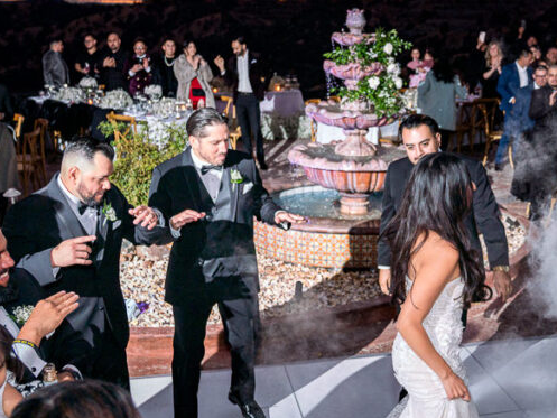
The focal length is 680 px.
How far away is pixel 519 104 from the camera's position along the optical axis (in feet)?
28.8

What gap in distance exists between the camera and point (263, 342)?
17.7 feet

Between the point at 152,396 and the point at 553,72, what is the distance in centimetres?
563

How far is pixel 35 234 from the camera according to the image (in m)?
3.41

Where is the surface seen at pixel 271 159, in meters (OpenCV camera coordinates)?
(-0.09, -0.86, 12.03)

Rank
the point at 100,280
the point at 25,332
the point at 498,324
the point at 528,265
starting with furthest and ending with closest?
the point at 528,265
the point at 498,324
the point at 100,280
the point at 25,332

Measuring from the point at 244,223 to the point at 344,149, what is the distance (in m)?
3.60

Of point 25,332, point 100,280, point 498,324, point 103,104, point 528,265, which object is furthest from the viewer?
point 103,104

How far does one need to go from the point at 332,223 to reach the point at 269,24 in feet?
57.6

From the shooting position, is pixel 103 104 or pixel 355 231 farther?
pixel 103 104

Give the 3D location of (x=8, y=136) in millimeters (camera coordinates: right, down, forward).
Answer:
(-2779, -762, 7670)

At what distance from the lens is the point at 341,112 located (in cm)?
763

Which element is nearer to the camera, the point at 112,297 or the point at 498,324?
the point at 112,297

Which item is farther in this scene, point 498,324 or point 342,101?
point 342,101

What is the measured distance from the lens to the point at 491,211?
419 centimetres

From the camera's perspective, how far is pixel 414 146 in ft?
14.3

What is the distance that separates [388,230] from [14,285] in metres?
1.94

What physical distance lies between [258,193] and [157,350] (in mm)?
1554

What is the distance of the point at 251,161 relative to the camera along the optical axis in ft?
13.6

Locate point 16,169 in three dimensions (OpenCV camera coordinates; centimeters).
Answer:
(-277, -42, 785)

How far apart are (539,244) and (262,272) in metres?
2.99

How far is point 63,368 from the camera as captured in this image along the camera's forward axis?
2.91 metres

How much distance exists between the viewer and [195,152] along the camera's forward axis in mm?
3979
